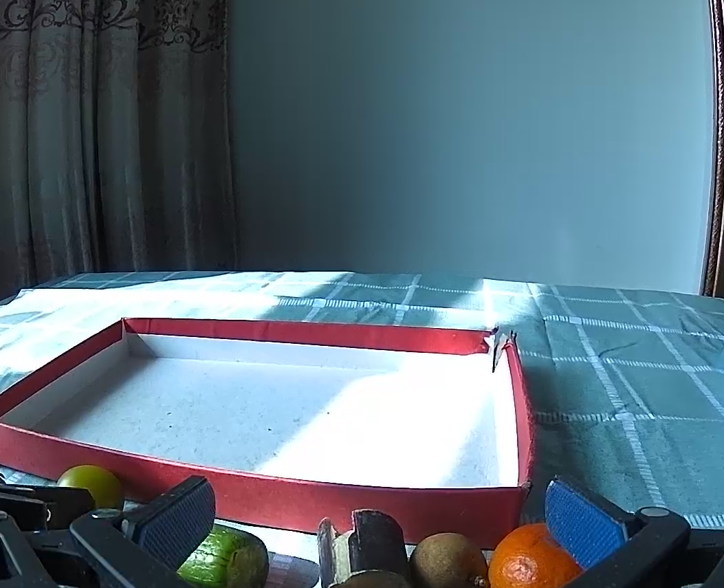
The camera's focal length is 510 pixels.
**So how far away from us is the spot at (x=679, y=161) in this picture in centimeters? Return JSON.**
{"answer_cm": 90.9}

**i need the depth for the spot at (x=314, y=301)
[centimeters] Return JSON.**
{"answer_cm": 56.2}

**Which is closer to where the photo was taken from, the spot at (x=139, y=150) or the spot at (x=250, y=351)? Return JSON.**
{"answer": "spot at (x=250, y=351)"}

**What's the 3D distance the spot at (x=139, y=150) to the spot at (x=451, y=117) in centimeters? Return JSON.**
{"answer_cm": 73.0}

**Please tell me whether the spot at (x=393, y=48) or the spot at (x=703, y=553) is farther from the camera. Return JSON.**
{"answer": "spot at (x=393, y=48)"}

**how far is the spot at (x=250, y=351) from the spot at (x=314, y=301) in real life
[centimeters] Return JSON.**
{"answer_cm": 16.7}

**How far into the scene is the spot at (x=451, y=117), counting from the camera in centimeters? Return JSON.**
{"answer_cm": 114.0}

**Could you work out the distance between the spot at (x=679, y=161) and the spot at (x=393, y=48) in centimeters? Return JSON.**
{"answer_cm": 70.8}

